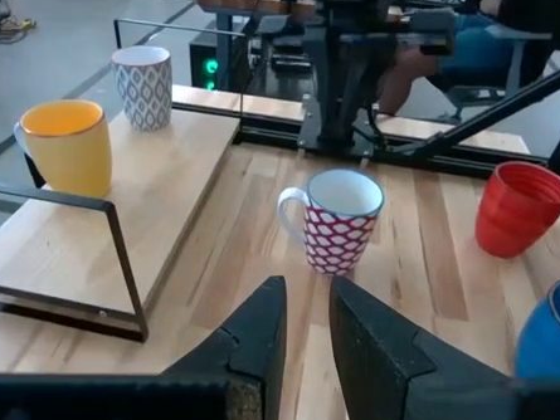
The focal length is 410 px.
Find the true width of the red-patterned mug at (341, 196).
a: 0.03 m
b: 0.02 m
c: 0.06 m
d: 0.11 m

d: 0.11 m

What's the grey-and-white patterned mug at (140, 63)'s width?
a: 0.34 m
b: 0.04 m
c: 0.16 m
d: 0.08 m

d: 0.08 m

How long is the grey-and-white patterned mug at (140, 63), measured along its longest visible side?
a: 0.12 m
b: 0.06 m

a: 0.12 m

Work out how long the red-rimmed mug at (509, 229) is.
a: 0.40 m
b: 0.13 m
c: 0.72 m
d: 0.23 m

b: 0.13 m

